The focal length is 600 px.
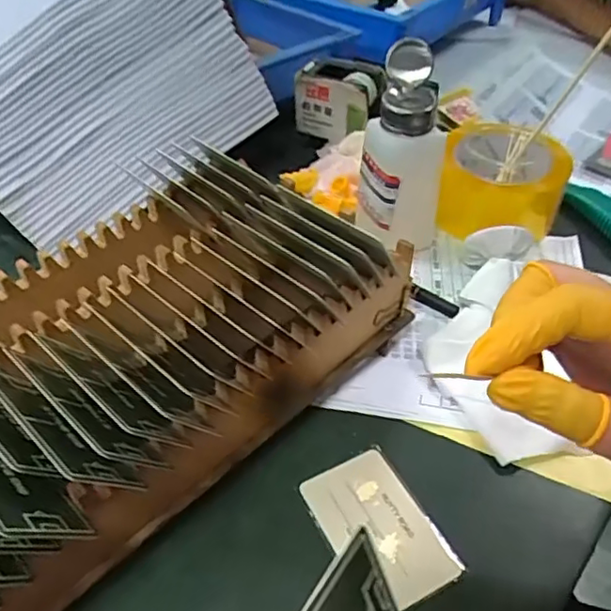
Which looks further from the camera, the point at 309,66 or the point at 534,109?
the point at 534,109

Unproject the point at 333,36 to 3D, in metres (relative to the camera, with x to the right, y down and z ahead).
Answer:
(0.029, -0.279, 0.619)

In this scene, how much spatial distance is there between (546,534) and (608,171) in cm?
38.8

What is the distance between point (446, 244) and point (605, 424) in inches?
11.86

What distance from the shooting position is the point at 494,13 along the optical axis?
0.783m

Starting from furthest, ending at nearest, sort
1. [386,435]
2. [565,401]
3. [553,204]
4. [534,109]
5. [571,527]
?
1. [534,109]
2. [553,204]
3. [386,435]
4. [571,527]
5. [565,401]

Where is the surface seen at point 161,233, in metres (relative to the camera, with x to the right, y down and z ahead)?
(-0.102, -0.051, 0.422)

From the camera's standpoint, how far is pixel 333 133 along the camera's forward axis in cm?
58.1

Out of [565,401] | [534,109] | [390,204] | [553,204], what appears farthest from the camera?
[534,109]

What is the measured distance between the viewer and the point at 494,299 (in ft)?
1.410

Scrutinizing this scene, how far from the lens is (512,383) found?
0.218 meters

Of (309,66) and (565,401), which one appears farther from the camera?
(309,66)

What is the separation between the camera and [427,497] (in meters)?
0.341

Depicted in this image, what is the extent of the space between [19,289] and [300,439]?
196mm

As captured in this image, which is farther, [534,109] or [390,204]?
[534,109]

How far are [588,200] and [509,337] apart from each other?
35.9 centimetres

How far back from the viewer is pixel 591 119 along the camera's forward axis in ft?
2.112

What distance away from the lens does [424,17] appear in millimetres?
636

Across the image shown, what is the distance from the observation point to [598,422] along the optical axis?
8.38 inches

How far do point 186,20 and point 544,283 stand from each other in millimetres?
424

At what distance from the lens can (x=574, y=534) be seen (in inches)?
12.49

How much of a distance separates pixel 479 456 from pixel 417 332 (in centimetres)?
10.2

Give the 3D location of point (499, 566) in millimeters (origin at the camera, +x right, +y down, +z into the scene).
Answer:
(101, 136, 311)
